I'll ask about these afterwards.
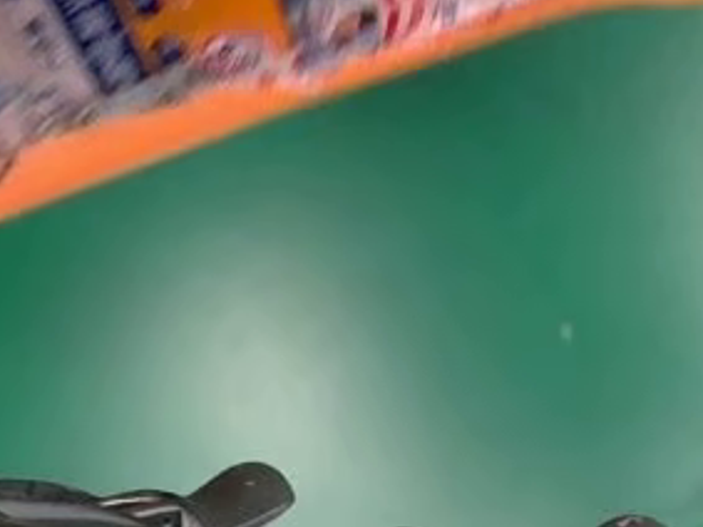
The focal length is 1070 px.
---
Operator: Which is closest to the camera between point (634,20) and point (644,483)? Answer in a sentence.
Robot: Point (634,20) and point (644,483) differ in depth, and the closer of them is point (634,20).
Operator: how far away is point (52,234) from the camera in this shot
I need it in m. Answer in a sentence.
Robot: Relative to the camera, point (52,234) sits at a depth of 0.292 metres.
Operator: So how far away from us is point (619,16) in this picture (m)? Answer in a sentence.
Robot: The range from the camera to point (619,16) is 0.264 metres.
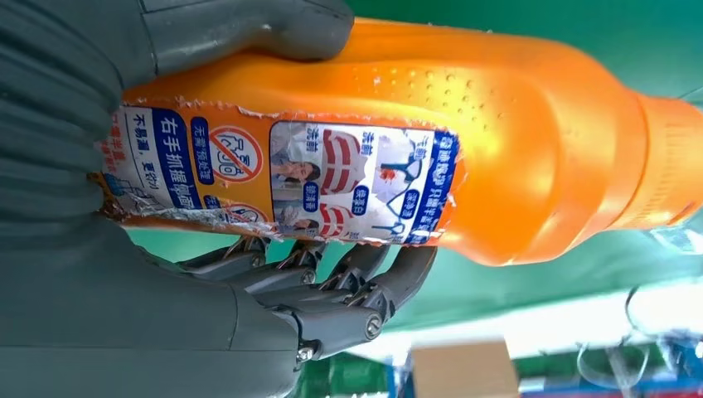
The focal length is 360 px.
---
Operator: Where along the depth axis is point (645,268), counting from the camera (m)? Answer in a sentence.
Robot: Point (645,268) has a depth from the camera of 0.400 metres.
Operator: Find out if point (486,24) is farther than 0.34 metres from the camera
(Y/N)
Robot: N.
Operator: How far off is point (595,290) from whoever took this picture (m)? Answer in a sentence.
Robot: From the lens, point (595,290) is about 0.455 metres away.
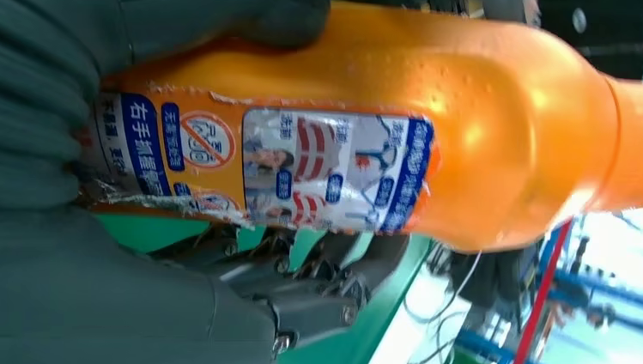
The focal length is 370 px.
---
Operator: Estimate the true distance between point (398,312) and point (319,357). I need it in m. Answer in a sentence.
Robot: The straight-line distance between point (398,312) and point (319,357) is 0.209 metres.
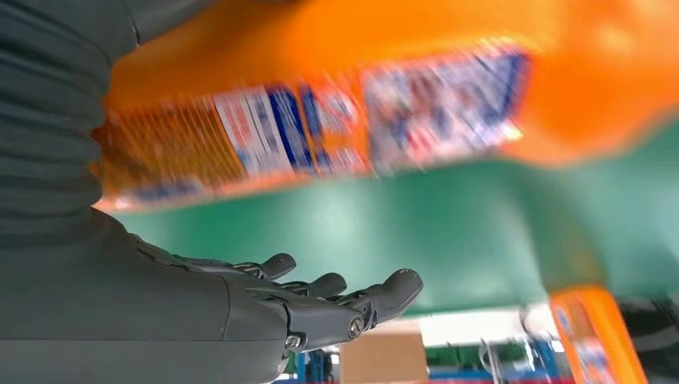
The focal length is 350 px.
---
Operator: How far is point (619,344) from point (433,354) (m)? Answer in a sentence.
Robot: Taking depth into account, point (619,344) and point (433,354) are 1.587 metres apart.
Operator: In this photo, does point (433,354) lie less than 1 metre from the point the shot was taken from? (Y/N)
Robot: N.
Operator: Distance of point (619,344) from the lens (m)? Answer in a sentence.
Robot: In camera coordinates, point (619,344) has a depth of 0.451 metres.
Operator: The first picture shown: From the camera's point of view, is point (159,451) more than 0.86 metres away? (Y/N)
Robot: N.
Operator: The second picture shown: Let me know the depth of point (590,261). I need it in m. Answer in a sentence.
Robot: The estimated depth of point (590,261) from the camera is 0.384 metres.
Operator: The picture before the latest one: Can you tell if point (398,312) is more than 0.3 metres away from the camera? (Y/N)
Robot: Y.
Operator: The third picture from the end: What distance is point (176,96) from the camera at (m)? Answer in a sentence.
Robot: Seen from the camera, point (176,96) lies at a depth of 0.106 metres.
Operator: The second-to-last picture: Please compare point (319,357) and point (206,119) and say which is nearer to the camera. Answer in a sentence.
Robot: Between point (319,357) and point (206,119), the one closer to the camera is point (206,119).
